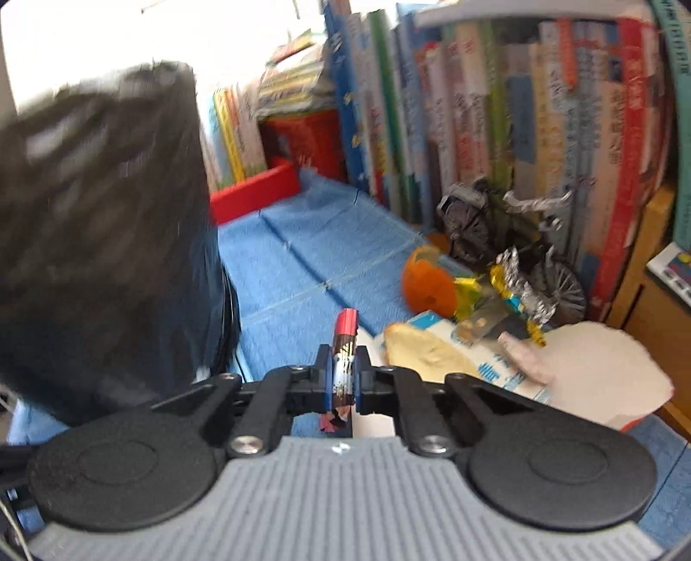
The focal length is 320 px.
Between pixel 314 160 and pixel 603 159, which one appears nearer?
pixel 603 159

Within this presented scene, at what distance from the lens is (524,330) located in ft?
0.658

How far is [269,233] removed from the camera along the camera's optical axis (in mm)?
425

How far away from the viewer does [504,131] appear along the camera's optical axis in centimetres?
23.3

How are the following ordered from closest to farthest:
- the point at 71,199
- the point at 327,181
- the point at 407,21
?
the point at 71,199 → the point at 407,21 → the point at 327,181

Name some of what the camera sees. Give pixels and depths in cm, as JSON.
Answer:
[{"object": "orange peel", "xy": [428, 285], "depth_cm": 24.5}, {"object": "bag", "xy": [99, 237], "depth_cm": 9.9}, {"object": "toy bicycle", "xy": [510, 233], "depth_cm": 23.3}, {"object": "red box", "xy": [255, 194], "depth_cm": 48.2}, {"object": "bread slice", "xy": [419, 350], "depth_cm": 20.4}, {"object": "torn cardboard box", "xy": [596, 371], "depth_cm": 14.8}]

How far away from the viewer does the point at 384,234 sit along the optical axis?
1.174 ft

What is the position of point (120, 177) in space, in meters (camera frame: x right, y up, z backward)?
(-0.089, 0.039, -0.103)

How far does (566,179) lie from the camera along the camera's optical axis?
0.188 metres

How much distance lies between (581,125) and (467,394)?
20.2cm

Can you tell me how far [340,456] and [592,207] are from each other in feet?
0.749

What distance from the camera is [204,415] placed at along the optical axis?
65mm

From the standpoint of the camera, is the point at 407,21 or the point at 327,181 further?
the point at 327,181

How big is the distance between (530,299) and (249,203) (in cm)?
41.5

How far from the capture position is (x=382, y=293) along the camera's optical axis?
0.953 feet

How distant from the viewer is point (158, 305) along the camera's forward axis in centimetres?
13.8

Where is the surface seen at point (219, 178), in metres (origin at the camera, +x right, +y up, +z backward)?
(-0.226, 0.175, -0.544)

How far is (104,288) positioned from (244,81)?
0.518 m
